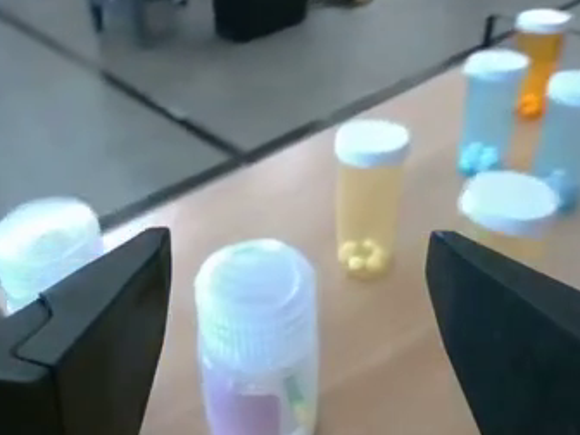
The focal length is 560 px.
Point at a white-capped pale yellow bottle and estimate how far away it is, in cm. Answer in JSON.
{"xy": [371, 140], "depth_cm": 20.7}
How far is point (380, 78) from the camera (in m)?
2.837
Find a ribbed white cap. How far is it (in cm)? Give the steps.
Location: (252, 282)
Edges: (253, 240), (258, 373)
Apparent size = sqrt((258 - 253)^2 + (373 - 240)^2) = 133 px
Real size ≈ 3.7 cm
Distance from the camera = focal length * real size / apparent size = 560 * 3.7 / 133 = 15.6 cm
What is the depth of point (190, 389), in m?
0.190
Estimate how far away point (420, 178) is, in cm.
29.2
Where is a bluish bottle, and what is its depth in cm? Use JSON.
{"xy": [494, 69], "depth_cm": 26.5}
